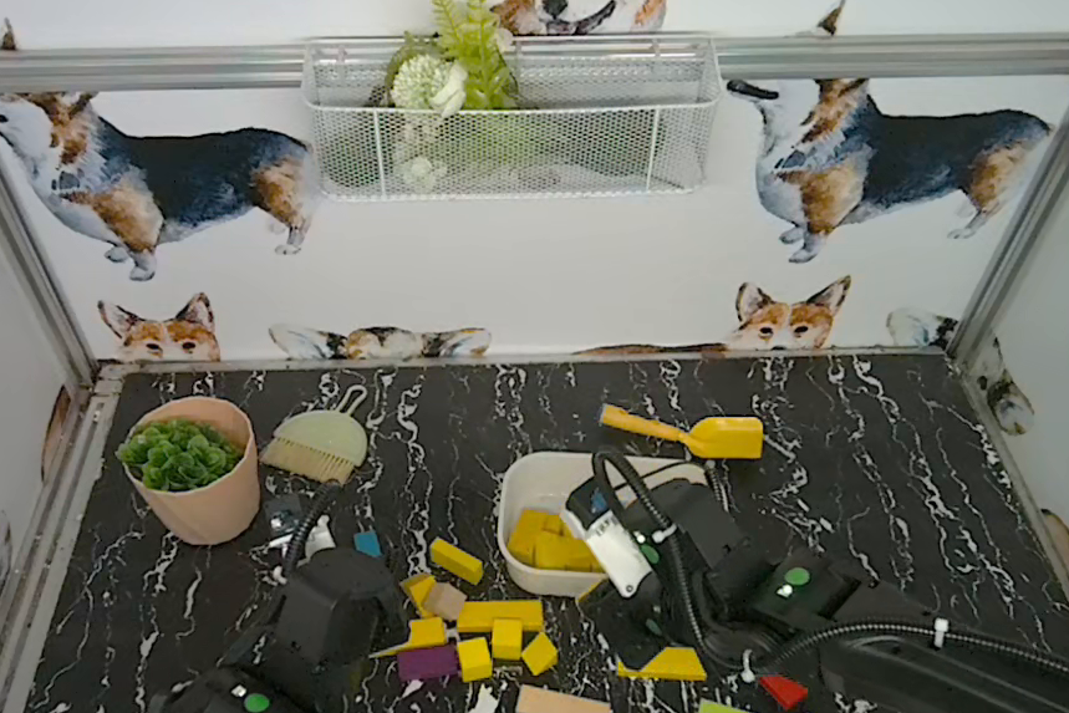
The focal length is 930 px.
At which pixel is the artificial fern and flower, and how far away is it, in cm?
(449, 92), 82.8 cm
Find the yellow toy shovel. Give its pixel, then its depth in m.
(714, 437), 1.153 m
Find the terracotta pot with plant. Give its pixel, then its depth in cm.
(196, 462), 97.5 cm
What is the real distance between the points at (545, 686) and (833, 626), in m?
0.427
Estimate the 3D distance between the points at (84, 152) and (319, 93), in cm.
29.0
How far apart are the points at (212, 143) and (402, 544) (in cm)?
49.0
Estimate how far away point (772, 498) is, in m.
1.104
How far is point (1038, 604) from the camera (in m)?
1.007
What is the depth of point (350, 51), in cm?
93.5
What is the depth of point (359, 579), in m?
0.630
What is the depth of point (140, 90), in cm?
95.8
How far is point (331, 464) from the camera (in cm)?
112.9
